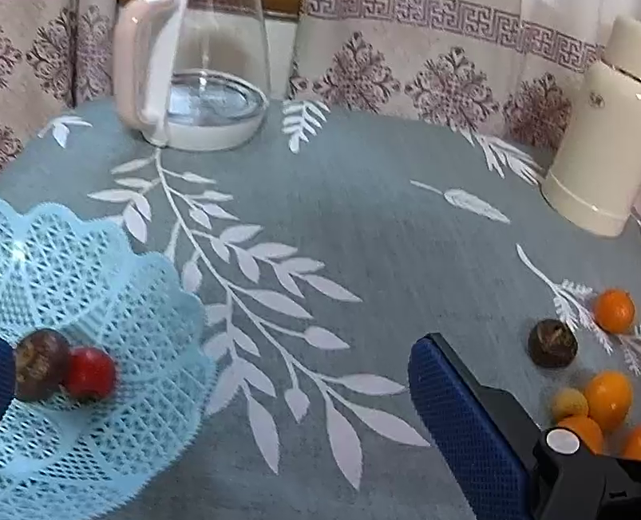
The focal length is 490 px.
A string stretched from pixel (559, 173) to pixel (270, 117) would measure 14 inches.
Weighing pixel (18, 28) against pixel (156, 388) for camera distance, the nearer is pixel (156, 388).
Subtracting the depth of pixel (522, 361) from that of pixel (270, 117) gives 10 inches.
